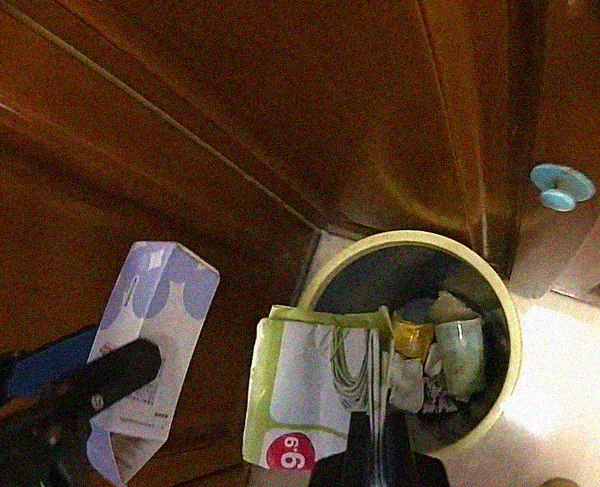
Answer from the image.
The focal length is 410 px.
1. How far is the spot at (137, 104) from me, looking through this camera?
Around 0.327 m
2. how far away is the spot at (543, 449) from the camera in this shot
Around 0.448 m
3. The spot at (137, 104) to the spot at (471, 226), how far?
Around 0.322 m
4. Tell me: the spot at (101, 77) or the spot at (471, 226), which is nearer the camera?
The spot at (101, 77)
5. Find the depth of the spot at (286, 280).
Around 0.635 m
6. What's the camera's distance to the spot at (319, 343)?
Around 0.136 m
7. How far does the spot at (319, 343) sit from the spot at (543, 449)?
Around 0.529 m
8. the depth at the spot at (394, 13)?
Around 0.138 m
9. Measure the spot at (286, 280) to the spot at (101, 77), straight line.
Around 0.429 m
